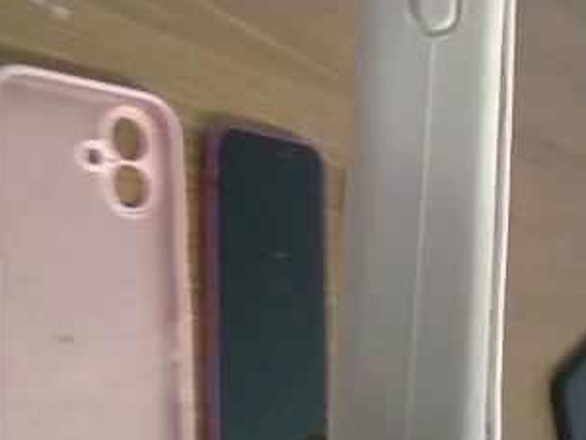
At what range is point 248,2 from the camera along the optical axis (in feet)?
1.15

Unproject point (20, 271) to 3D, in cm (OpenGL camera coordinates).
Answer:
(-8.3, -1.6, -24.7)

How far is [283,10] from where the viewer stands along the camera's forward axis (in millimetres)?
367

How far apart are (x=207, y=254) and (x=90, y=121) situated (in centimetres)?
6.8

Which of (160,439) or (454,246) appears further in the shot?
(160,439)

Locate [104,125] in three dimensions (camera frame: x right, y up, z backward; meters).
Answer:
(-0.066, 0.033, -0.278)

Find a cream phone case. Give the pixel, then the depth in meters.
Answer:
[425,201], 0.056 meters

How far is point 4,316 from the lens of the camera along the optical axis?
0.792 ft

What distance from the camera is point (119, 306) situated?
0.896 ft

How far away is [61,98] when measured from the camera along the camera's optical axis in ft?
0.87

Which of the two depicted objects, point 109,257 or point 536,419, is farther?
point 536,419

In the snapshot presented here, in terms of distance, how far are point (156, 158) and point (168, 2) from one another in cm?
6.7

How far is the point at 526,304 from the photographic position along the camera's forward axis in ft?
1.80

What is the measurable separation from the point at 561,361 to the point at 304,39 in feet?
1.18

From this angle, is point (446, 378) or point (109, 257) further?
point (109, 257)

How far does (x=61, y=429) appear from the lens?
0.824 ft

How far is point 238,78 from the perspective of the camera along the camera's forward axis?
1.112ft

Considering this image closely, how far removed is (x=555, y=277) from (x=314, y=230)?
32.3 centimetres
